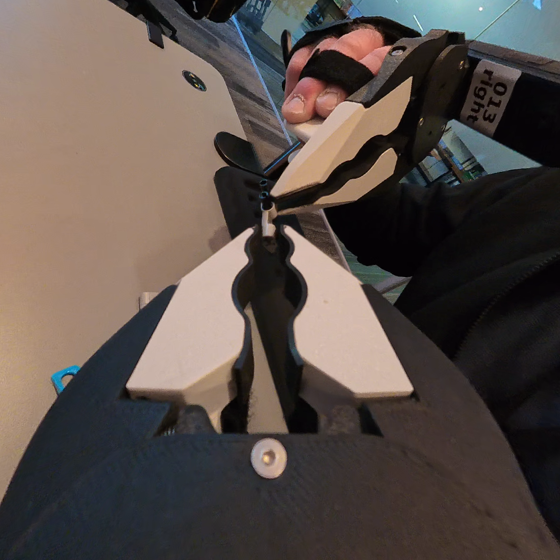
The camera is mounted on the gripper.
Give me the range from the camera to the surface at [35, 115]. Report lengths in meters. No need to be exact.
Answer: approx. 0.19 meters
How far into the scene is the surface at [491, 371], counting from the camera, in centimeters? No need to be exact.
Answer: approx. 26 centimeters
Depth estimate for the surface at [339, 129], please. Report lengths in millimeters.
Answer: approx. 142 millimeters
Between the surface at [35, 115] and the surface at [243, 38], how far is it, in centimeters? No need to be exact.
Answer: approx. 364 centimeters
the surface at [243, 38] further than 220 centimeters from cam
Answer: yes
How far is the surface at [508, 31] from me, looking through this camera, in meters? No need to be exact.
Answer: approx. 1.41 meters
